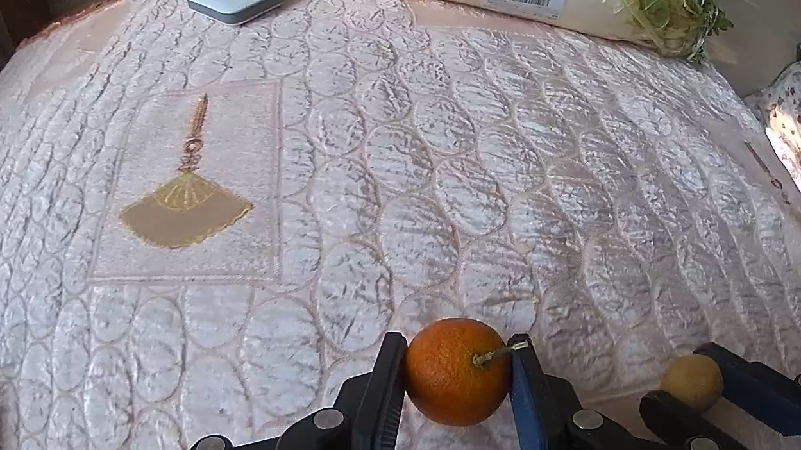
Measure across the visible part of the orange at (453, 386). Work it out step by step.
Real size ≈ 3.1 cm
Endpoints: (442, 424), (474, 319)
Size in pixels = √((474 − 442)² + (424 − 319)²) = 110 px
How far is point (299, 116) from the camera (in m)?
0.189
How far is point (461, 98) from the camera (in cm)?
21.0
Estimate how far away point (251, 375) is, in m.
0.125
